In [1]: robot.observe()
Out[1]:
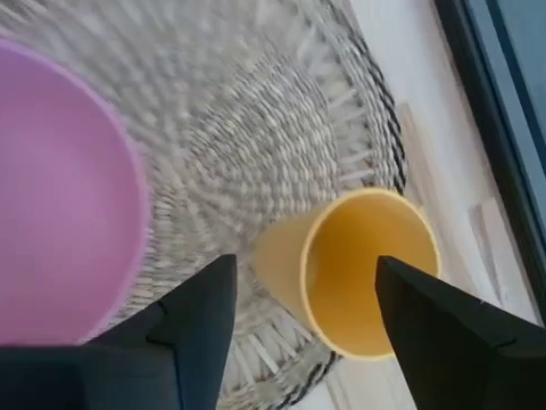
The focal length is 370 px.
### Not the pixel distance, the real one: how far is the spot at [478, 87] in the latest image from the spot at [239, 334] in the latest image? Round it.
31 centimetres.

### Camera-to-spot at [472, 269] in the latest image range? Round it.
34 centimetres.

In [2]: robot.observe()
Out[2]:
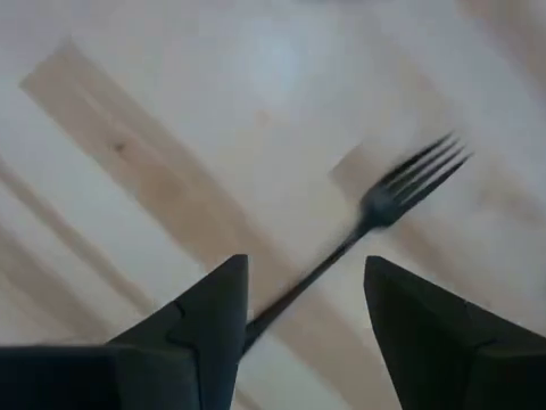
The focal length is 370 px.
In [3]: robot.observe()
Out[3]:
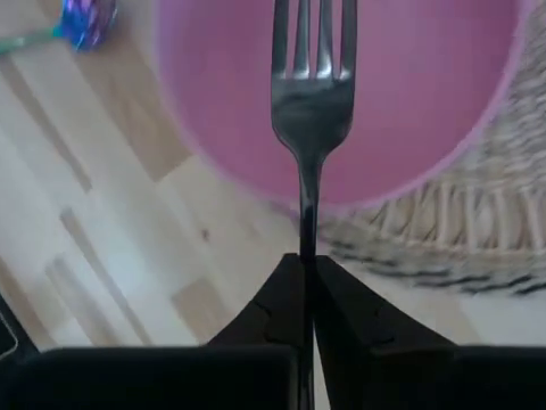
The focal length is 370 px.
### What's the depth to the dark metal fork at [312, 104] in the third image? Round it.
11 centimetres.

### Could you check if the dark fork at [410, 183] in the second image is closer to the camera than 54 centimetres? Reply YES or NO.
YES.

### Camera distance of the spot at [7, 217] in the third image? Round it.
30 centimetres.

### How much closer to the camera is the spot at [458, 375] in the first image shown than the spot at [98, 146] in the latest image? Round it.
20 centimetres.

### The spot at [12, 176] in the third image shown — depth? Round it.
30 centimetres.

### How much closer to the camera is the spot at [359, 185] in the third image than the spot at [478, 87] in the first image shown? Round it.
19 centimetres.

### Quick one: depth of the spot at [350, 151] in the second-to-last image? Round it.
22 centimetres.

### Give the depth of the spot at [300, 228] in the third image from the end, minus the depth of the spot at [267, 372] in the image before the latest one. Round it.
-4 centimetres.

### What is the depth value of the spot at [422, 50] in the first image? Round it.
34 centimetres.

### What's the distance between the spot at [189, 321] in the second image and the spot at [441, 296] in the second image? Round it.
5 centimetres.

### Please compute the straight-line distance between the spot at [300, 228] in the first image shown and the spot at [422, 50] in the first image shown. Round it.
25 centimetres.

